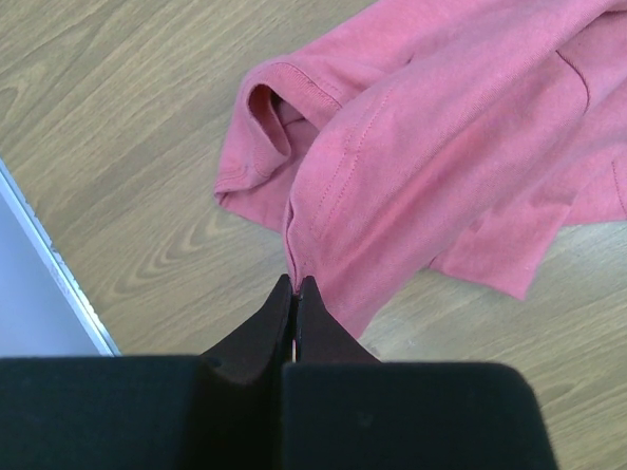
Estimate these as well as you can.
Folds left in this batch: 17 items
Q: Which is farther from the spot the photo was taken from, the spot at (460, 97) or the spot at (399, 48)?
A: the spot at (399, 48)
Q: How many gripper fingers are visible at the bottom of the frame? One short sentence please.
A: There are two gripper fingers visible.
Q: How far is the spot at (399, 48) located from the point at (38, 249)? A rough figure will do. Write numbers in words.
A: thirty-one centimetres
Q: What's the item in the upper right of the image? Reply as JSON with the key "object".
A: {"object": "pink cloth, possibly a garment"}
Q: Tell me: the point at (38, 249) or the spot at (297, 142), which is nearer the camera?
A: the spot at (297, 142)
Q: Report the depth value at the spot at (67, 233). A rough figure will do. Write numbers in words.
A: thirty-one centimetres
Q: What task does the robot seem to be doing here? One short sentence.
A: It seems to be picking up or folding a piece of fabric.
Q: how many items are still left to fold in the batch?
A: 17 items
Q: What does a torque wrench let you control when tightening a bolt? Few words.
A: How much torque is applied
